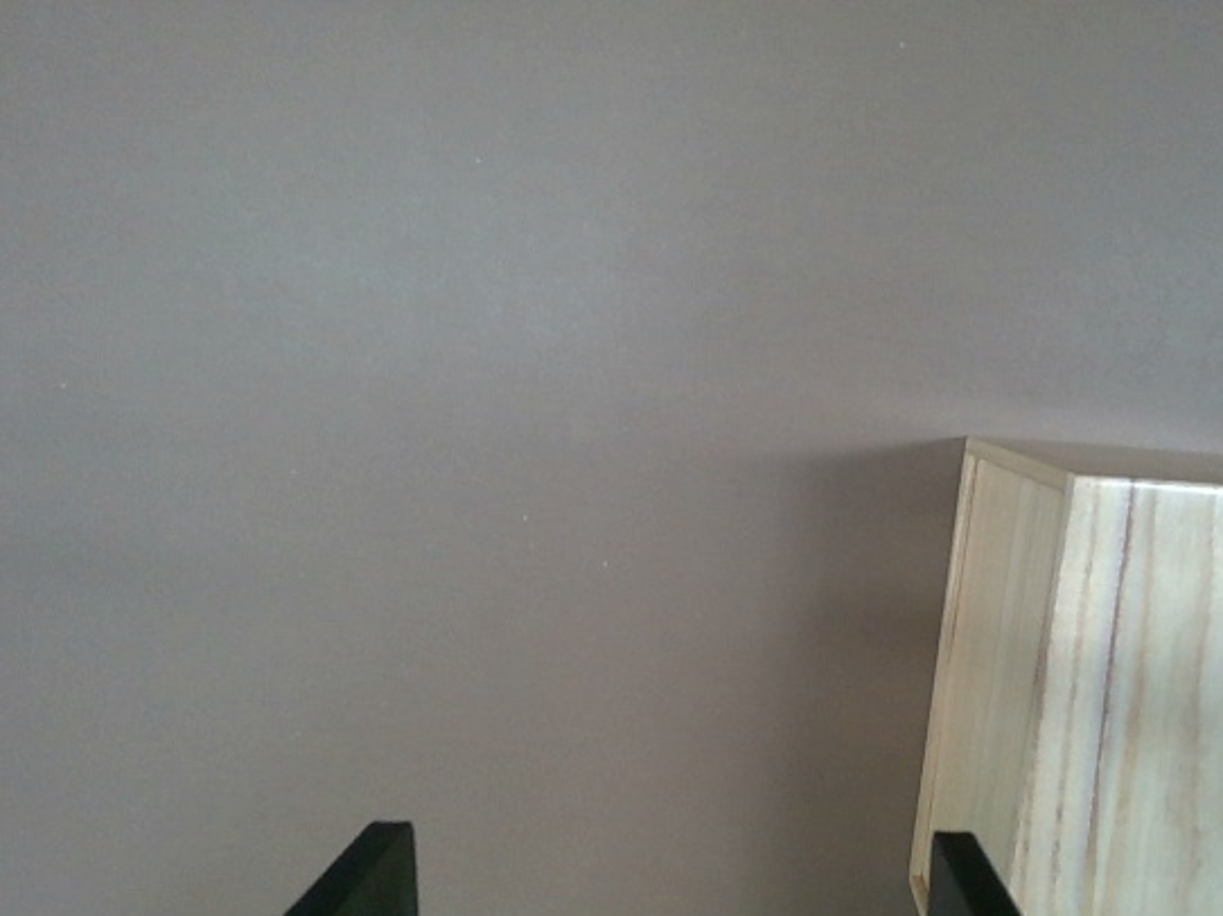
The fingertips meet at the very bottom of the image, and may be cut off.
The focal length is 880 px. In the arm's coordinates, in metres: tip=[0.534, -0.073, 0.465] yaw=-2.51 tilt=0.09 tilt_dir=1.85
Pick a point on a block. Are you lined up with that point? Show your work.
Block: at (1185, 727)
Spot straight below the gripper: (734, 527)
Error right in the image ~ 0.227 m
Error up in the image ~ -0.074 m
Image right, in the arm's axes = (cos(yaw), sin(yaw)) = (cos(-2.51), sin(-2.51)) = (-0.807, -0.590)
Image up, in the arm's axes = (-sin(yaw), cos(yaw)) = (0.590, -0.807)
Move = error right * image right + error up * image up = 0.227 * (-0.807, -0.590) + (-0.074) * (0.590, -0.807) = (-0.227, -0.074) m
New position = tip + move = (0.534, -0.073) + (-0.227, -0.074) = (0.307, -0.147) m
Distance to move = sqrt((-0.227)**2 + (-0.074)**2) = 0.239 m
Lined up (within 0.02 m)? 0.239 >= 0.02, so no
